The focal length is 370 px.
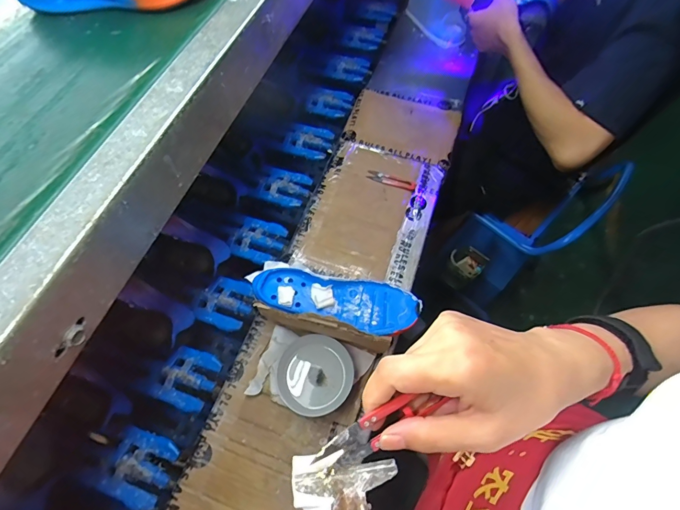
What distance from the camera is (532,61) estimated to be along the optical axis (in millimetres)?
645

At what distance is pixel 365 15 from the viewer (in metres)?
1.113

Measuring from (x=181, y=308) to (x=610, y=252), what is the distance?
65.66 inches

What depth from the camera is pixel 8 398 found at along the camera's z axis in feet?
0.843

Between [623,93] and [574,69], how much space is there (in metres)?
0.265

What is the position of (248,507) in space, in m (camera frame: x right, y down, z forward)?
(-0.126, 0.350, 0.515)

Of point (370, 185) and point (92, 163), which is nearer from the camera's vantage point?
point (92, 163)

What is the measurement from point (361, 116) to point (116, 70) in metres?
0.584

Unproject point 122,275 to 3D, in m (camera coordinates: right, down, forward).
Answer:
(-0.194, 0.019, 0.332)

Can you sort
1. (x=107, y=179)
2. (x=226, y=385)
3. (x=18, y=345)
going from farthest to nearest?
(x=226, y=385)
(x=107, y=179)
(x=18, y=345)

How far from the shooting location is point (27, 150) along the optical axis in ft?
1.011

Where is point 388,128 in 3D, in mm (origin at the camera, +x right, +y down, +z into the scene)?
(110, -291, 854)

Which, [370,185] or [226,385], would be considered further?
[370,185]

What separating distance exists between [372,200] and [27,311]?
1.915 ft

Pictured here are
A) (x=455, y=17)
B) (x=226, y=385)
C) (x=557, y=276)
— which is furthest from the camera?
(x=557, y=276)

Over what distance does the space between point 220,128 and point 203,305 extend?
1.214 ft

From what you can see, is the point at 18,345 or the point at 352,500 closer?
the point at 352,500

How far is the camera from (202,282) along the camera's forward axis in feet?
2.242

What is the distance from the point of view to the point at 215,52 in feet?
1.227

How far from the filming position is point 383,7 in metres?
1.142

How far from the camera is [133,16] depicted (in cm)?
40.5

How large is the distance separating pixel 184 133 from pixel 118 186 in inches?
3.40

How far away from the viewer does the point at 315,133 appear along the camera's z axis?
2.882 ft
